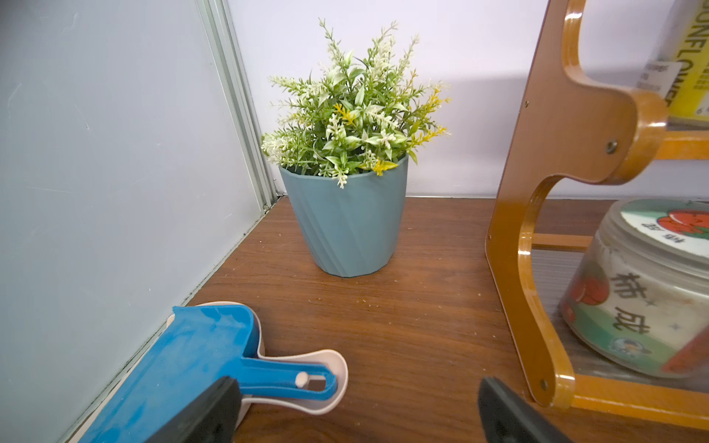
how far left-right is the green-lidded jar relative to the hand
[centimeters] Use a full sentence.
The side offset from the fingertips to the green-lidded jar works out to 17.7 cm to the right.
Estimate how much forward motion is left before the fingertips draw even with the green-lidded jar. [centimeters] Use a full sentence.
The green-lidded jar lies ahead of the gripper tips, along the gripper axis, by 6.1 cm.
